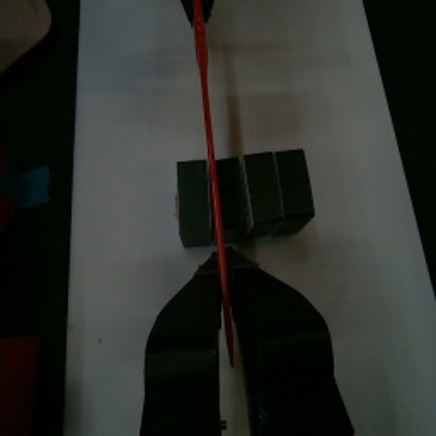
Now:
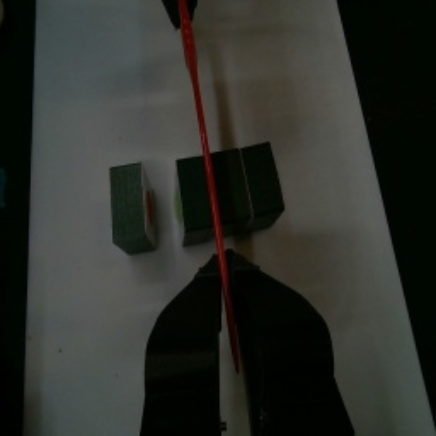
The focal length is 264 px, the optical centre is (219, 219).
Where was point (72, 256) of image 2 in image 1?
[110, 251]
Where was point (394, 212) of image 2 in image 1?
[425, 221]
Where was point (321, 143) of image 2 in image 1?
[351, 152]
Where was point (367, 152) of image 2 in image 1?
[397, 162]
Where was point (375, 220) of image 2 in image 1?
[406, 229]
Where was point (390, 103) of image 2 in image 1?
[421, 114]
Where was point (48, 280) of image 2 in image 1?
[88, 272]
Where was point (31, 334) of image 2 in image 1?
[72, 324]
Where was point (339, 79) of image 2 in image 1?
[370, 89]
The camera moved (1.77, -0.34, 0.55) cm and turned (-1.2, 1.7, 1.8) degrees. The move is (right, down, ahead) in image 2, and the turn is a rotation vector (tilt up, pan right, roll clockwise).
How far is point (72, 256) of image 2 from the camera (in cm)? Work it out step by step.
Match in image 1: (110, 251)
Lens distortion: small, but non-square pixels can throw off triangulation
Estimated depth ≈ 17.1 cm
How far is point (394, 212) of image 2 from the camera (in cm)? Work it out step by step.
Match in image 1: (425, 221)
Lens distortion: small
Without the rotation = (425, 221) rotated by (1.2, -1.7, -1.8) degrees = (413, 209)
Shift in x = 413 − 394 = 19 px
Pixels from centre = 413 − 219 = 194 px
Depth = (focal length × move right − pixels from centre × move ahead) / shift = (264 × 1.77 − 194 × 0.55) / 19 = (467.28 − 106.7) / 19 = 360.58 / 19 = 19.0 cm
